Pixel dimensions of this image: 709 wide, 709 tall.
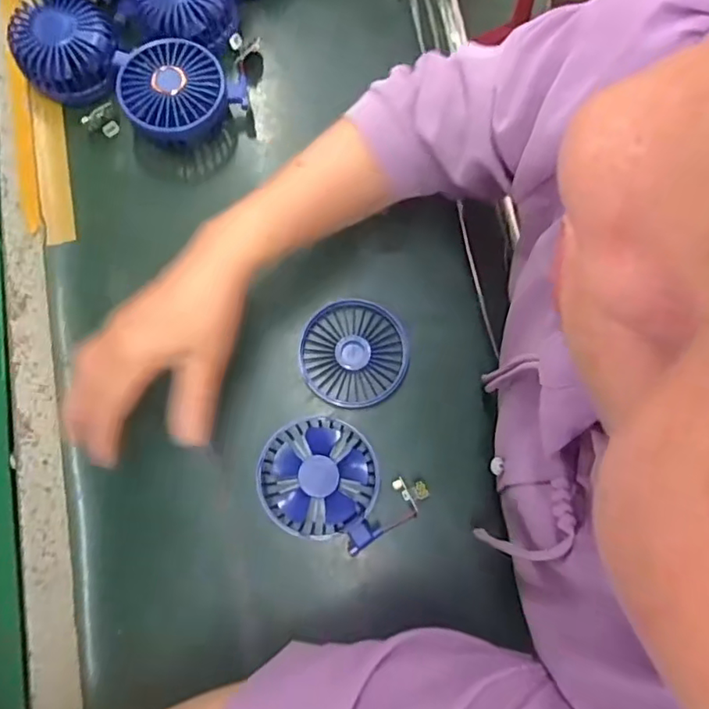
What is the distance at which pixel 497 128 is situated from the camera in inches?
12.38

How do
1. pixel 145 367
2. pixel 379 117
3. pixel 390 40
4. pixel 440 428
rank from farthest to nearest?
1. pixel 390 40
2. pixel 440 428
3. pixel 379 117
4. pixel 145 367

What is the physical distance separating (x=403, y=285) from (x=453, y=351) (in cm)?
7.1

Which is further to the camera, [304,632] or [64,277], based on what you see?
[64,277]

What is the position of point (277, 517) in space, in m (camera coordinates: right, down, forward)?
(-0.057, 0.120, 0.411)

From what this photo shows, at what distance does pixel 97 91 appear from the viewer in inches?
19.16

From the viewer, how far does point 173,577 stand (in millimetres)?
410

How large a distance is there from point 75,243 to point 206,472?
0.725 feet

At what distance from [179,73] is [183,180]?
0.279 ft

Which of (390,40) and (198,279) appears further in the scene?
(390,40)

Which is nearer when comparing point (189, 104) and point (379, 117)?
point (379, 117)

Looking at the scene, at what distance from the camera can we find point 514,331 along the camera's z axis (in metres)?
0.35

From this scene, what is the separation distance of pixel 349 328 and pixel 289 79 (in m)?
0.25

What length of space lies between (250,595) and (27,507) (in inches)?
7.29

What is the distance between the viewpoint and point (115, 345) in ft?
1.14

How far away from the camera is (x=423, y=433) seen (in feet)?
1.48

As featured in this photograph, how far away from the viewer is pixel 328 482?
16.73 inches

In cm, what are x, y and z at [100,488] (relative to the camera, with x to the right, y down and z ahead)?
(-19.5, 10.3, 42.8)

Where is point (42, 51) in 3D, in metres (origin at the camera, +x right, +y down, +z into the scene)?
(-0.261, -0.253, 0.465)

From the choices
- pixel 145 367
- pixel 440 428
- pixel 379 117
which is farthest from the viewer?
pixel 440 428

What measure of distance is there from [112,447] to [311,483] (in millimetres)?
145

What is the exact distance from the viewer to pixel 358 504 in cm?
43.5

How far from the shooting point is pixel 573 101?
25.6cm
